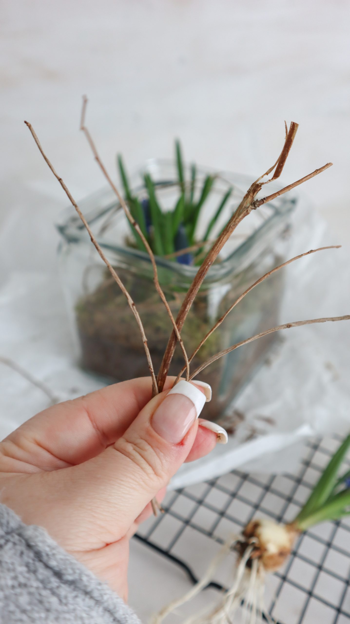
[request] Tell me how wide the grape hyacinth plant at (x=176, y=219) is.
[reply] 8.7 cm
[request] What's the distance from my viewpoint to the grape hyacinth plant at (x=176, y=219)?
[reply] 53.5 cm
